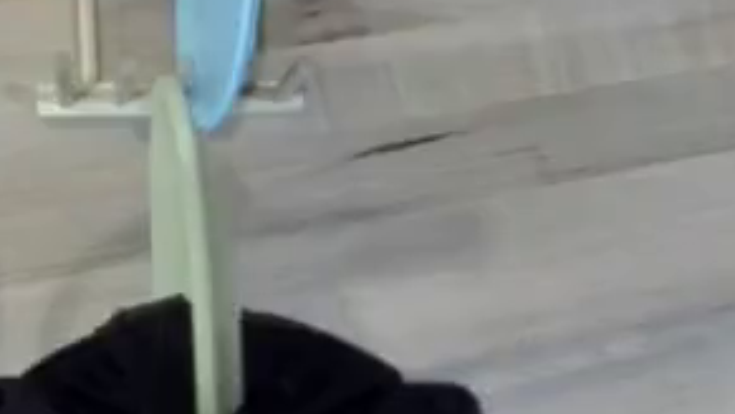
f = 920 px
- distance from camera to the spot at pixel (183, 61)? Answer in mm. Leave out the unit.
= 430
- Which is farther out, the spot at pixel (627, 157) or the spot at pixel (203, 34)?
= spot at pixel (627, 157)
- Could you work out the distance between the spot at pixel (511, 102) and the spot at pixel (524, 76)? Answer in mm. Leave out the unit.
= 15
